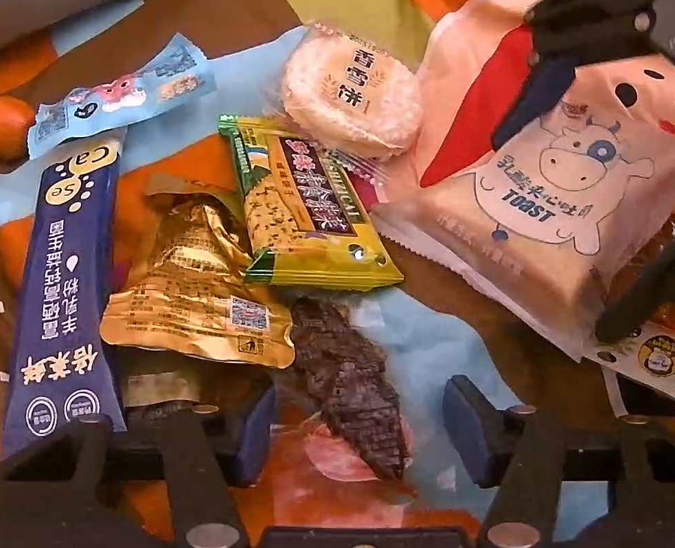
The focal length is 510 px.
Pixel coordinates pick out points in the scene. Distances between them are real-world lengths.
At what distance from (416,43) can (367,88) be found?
0.072 metres

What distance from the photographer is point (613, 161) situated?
6.99 inches

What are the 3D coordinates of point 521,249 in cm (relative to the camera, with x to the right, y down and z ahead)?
(6.5, -0.8, 17.4)

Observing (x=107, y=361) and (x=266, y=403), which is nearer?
(x=266, y=403)

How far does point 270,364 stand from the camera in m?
0.156

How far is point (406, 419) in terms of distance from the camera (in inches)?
6.02

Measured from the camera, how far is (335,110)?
0.224 m

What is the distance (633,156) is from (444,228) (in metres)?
0.083

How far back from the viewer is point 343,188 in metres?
0.216

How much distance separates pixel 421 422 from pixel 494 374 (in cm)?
3.3

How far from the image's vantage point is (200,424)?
95mm

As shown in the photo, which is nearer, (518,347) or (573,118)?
(518,347)

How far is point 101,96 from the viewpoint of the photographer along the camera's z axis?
207 mm

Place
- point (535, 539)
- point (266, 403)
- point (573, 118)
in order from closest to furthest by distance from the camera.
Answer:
1. point (535, 539)
2. point (266, 403)
3. point (573, 118)

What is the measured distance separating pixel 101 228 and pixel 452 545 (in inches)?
6.44

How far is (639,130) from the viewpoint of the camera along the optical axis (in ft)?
0.591

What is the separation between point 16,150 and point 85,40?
89 millimetres

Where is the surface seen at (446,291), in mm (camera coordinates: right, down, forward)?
(40, 6, 188)

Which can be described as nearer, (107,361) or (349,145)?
(107,361)

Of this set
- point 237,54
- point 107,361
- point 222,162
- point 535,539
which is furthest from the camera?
point 237,54

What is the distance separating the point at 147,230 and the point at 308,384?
10.1 centimetres

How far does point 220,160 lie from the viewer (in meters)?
0.227

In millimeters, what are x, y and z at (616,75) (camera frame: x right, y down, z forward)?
(158, -114, 246)
